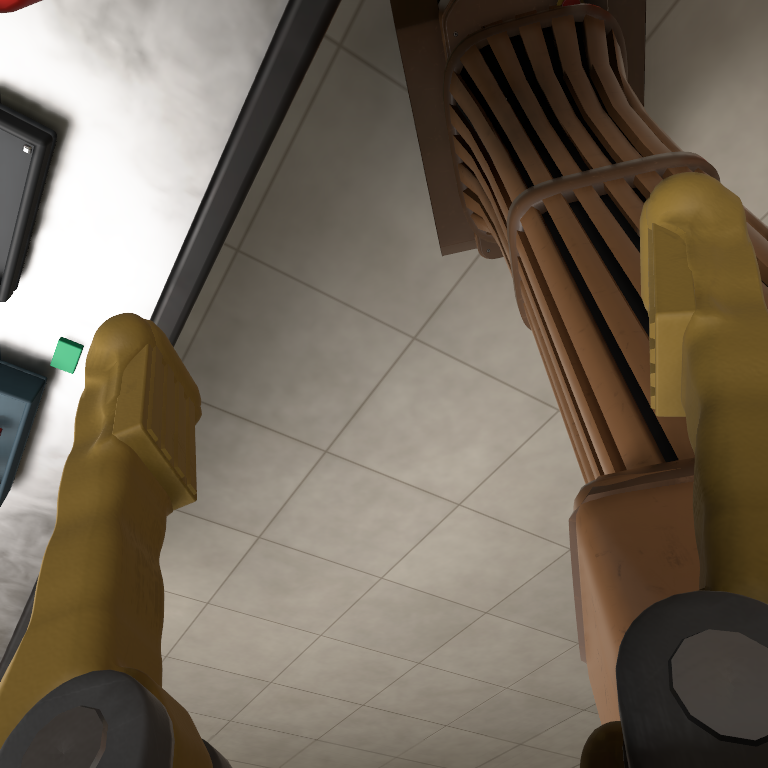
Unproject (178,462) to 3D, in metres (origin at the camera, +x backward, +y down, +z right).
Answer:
(-0.116, 0.015, -0.039)

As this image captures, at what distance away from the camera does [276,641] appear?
9.498ft

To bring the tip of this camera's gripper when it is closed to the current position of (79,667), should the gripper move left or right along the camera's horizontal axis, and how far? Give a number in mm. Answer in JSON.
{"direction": "left", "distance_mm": 39}

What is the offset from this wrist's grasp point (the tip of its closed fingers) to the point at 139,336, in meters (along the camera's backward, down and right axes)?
(0.006, 0.008, -0.053)

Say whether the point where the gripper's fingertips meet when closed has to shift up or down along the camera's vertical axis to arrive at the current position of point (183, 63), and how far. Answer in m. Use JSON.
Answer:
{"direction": "up", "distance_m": 0.208}

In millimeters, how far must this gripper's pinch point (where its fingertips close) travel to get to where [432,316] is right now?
1613

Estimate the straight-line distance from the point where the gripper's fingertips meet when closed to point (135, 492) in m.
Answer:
0.065

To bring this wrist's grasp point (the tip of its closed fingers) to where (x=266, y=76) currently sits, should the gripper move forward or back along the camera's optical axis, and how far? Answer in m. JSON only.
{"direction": "forward", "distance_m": 0.294}

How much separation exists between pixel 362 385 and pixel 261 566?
105.0 centimetres

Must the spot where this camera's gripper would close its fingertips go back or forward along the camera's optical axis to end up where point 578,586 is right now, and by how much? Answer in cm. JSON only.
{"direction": "forward", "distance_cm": 32.0}

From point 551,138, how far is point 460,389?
1086mm

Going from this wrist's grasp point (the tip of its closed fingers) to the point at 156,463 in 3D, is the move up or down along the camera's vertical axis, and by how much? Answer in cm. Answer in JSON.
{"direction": "down", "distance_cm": 3.2}

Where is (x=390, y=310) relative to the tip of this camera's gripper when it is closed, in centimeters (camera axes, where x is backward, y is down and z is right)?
(-158.3, -18.8, 1.6)

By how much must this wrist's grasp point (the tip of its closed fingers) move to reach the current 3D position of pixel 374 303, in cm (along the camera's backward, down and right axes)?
(-156.8, -20.5, -2.9)

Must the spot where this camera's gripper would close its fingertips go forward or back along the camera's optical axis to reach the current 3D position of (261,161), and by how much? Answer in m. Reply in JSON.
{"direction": "forward", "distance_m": 0.335}

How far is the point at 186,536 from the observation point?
2.369 metres

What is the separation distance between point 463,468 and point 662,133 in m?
1.452

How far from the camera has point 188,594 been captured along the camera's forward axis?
2629 mm

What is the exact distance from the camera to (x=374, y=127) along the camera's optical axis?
1401 mm

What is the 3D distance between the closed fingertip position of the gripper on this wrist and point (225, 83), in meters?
0.384
